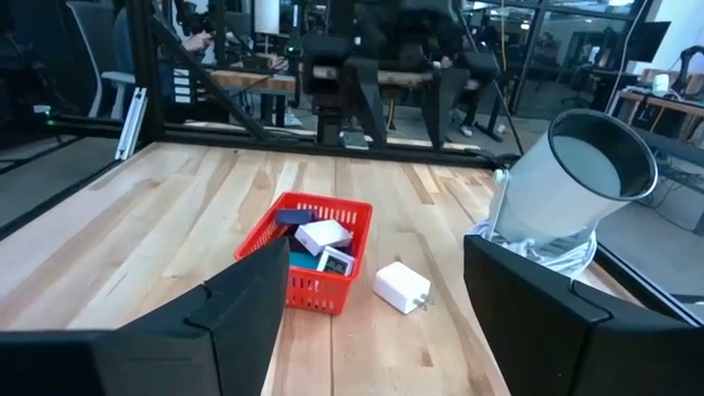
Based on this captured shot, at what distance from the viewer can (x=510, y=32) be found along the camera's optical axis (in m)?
3.957

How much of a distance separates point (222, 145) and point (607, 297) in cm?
75.5

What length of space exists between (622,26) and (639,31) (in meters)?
0.399

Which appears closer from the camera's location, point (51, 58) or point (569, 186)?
point (569, 186)

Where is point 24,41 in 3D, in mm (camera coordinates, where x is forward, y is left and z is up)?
(663, 607, 286)

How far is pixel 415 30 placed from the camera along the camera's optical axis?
32.8cm

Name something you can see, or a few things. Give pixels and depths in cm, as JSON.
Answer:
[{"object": "white block", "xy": [325, 235], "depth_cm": 38.8}, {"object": "wooden table", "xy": [144, 220], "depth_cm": 45.7}, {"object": "red tray", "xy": [311, 255], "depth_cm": 38.8}, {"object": "tilted grey cup", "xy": [567, 180], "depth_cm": 33.4}, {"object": "white charger", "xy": [400, 287], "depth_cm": 35.1}]

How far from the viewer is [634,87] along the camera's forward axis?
312.2 centimetres

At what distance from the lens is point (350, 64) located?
1.021 ft

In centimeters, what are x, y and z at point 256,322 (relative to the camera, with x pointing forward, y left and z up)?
(7.9, 2.0, -2.8)

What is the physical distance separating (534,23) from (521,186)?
4388 mm

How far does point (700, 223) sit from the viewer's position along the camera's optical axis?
2652 mm

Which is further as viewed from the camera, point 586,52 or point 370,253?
point 586,52

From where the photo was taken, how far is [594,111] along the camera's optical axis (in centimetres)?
37.6

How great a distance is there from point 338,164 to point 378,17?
0.407 meters

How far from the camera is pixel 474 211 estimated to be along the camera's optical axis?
1.921ft

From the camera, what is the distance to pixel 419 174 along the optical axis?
718mm
